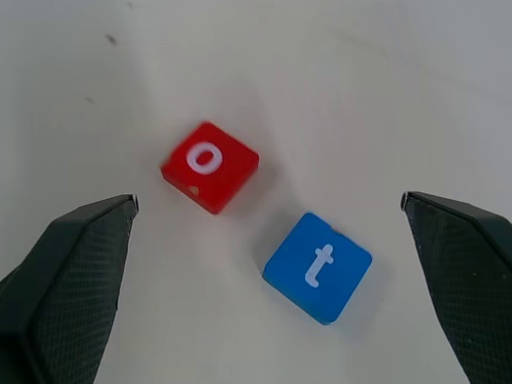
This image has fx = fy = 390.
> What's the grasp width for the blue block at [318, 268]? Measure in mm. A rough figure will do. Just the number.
31
